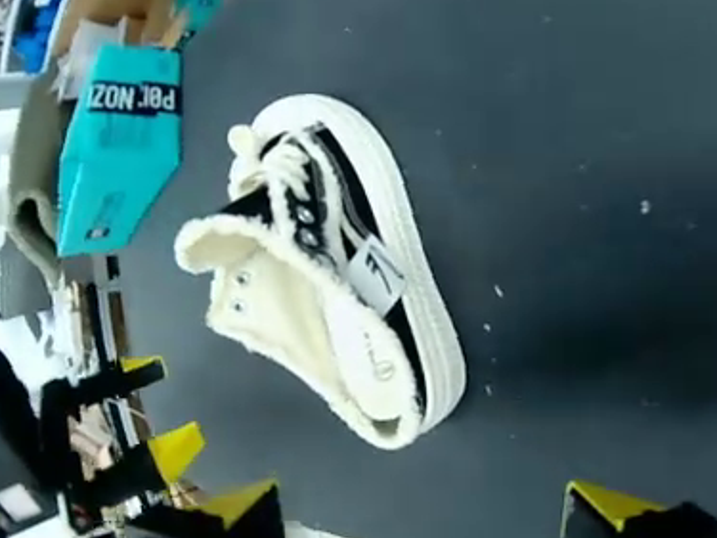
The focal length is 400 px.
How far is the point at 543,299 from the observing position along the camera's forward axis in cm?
20.5

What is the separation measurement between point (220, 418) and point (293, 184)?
36.4 cm

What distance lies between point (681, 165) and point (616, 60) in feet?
0.230

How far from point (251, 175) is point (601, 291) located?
8.48 inches

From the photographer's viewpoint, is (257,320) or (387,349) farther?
(257,320)

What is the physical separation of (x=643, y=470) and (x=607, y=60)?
23.4 cm

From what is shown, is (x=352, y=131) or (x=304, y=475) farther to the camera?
(x=304, y=475)

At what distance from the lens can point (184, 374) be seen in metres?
0.535

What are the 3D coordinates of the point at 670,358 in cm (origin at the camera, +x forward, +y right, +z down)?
(15.6, 15.8, 4.0)

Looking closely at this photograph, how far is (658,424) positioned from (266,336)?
0.786ft

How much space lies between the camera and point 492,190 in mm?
224

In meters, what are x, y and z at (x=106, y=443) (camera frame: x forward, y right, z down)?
(1.203, -0.992, 0.595)

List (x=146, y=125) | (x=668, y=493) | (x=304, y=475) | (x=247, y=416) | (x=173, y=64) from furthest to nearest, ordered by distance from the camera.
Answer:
(x=173, y=64)
(x=146, y=125)
(x=247, y=416)
(x=304, y=475)
(x=668, y=493)

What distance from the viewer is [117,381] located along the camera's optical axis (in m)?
0.263

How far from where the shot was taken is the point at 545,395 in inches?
8.01

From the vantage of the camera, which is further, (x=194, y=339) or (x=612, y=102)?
(x=194, y=339)

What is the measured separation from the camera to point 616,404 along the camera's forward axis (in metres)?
0.175

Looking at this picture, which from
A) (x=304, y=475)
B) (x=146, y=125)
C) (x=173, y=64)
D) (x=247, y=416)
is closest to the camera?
(x=304, y=475)

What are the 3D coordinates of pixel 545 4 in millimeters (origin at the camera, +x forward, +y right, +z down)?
(192, 105, -172)

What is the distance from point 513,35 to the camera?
208mm

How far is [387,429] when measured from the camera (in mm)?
232

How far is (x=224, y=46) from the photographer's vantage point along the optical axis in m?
0.445

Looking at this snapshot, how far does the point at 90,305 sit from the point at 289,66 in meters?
1.312
